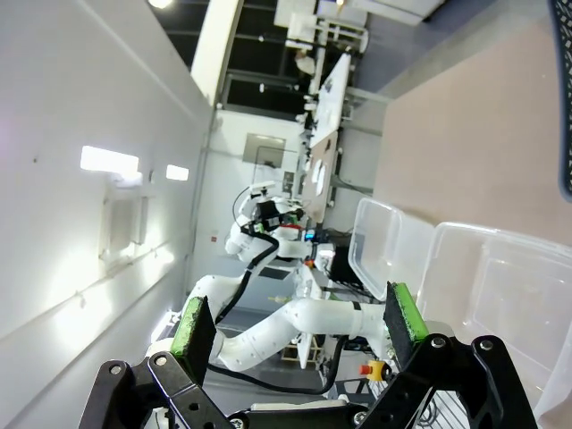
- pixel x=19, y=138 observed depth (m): 1.34
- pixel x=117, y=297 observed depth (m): 2.77
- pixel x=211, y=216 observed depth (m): 5.15
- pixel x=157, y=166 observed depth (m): 3.39
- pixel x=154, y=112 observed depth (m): 3.06
